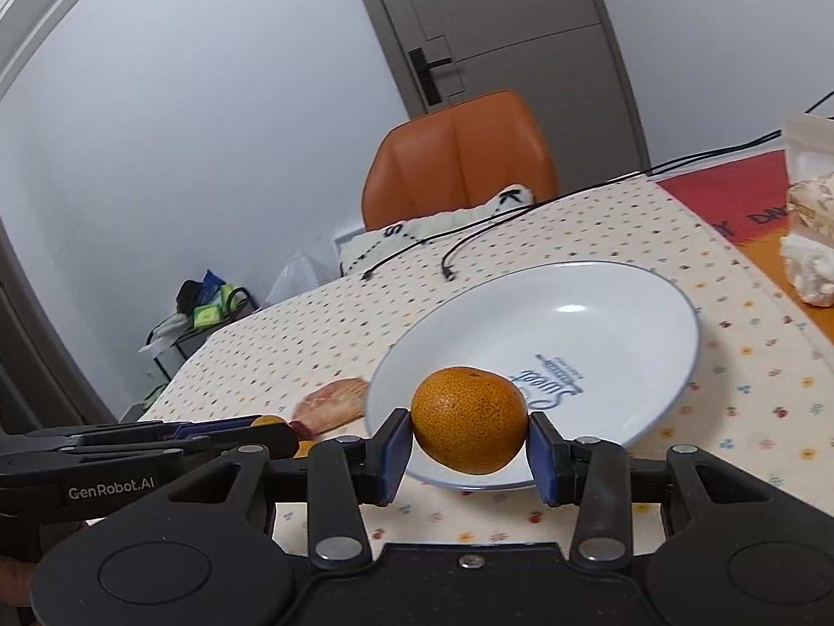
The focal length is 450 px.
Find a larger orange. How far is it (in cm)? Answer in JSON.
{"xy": [470, 415], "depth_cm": 12.8}
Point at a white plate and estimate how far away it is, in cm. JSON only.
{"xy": [597, 342], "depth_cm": 29.6}
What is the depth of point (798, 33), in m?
0.572
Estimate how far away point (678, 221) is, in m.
0.420
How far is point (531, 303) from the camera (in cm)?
34.2
